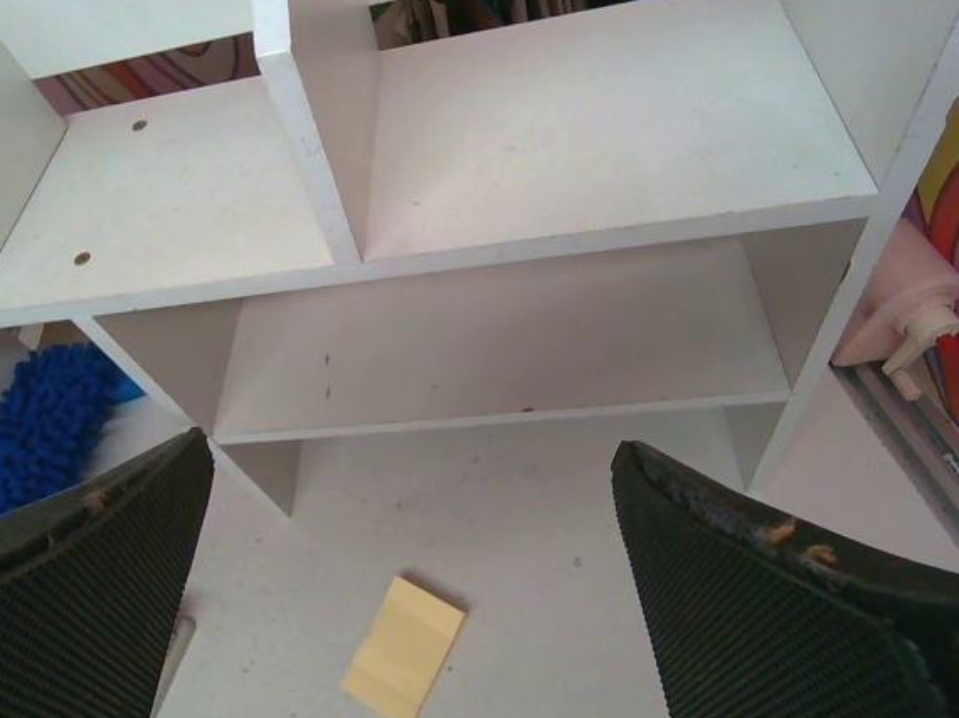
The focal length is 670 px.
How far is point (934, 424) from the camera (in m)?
0.434
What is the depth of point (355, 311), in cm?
41.5
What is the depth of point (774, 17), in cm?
27.9
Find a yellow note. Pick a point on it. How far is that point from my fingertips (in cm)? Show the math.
Where the fingertips would meet: pixel (411, 451), depth ~ 14.9 cm
Yellow note: pixel (399, 656), depth ~ 41.1 cm
Ahead = object depth - fingertip depth = 41.1 - 14.9 = 26.2 cm
Right of the fingertips ~ -1.0 cm
Down from the fingertips ~ 15.8 cm
Distance = sqrt(ahead**2 + right**2 + down**2) = sqrt(26.2**2 + (-1.0)**2 + 15.8**2) = 30.6 cm
